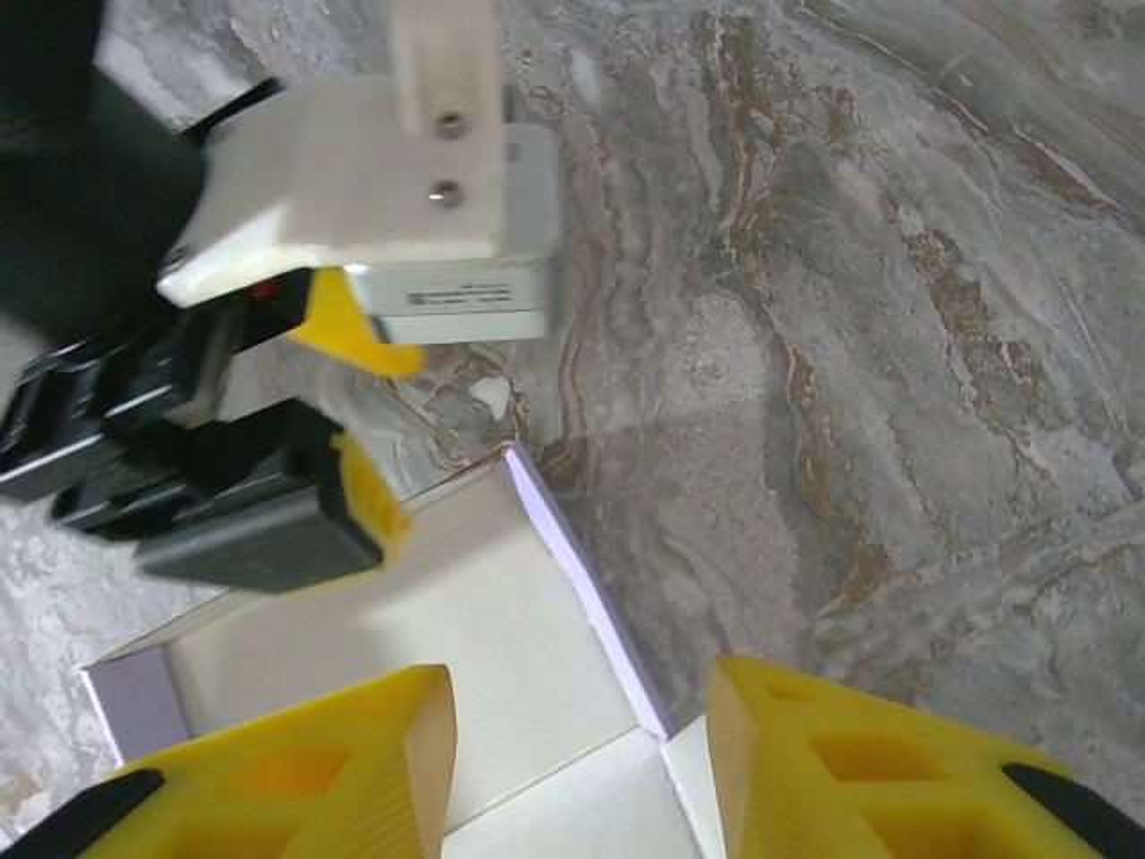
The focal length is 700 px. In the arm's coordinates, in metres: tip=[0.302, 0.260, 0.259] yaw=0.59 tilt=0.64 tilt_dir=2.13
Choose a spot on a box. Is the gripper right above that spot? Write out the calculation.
Box: pixel (491, 595)
Where the gripper would land: (568, 607)
Gap right in the picture ≈ -0.037 m
Gap up in the picture ≈ 0.006 m
Picture right, in the arm's axes = (cos(yaw), sin(yaw)) = (cos(0.59), sin(0.59)) = (0.831, 0.556)
Picture up, in the arm's axes = (-sin(yaw), cos(yaw)) = (-0.556, 0.831)
Move = gap right · picture right + gap up · picture up = -0.037 · (0.831, 0.556) + 0.006 · (-0.556, 0.831) = (-0.034, -0.016) m
Target = tip + move = (0.302, 0.260) + (-0.034, -0.016) = (0.268, 0.244) m
Distance to move = √((-0.034)² + (-0.016)²) = 0.038 m
Lined up (within 0.02 m)? 0.038 ≥ 0.02, so no
